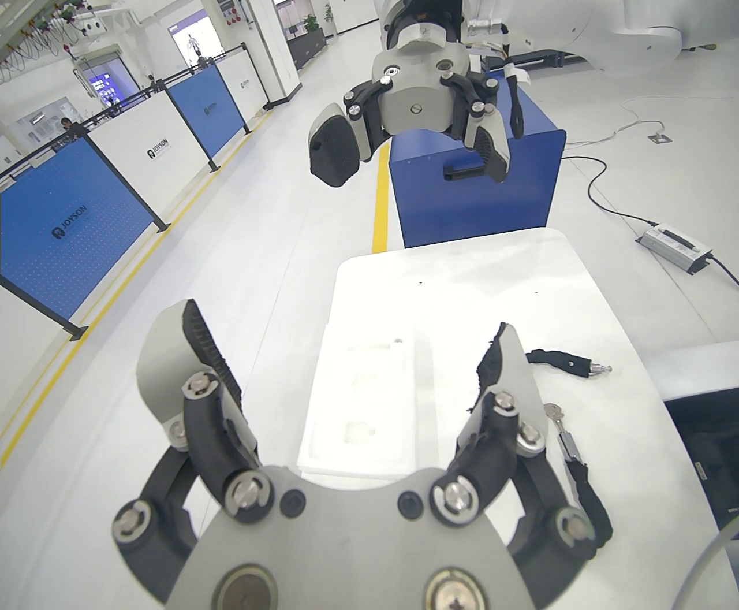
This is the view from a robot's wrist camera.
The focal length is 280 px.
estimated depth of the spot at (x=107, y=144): 2.5 meters
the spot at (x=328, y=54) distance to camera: 5.9 meters
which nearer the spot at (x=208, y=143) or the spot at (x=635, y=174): the spot at (x=635, y=174)
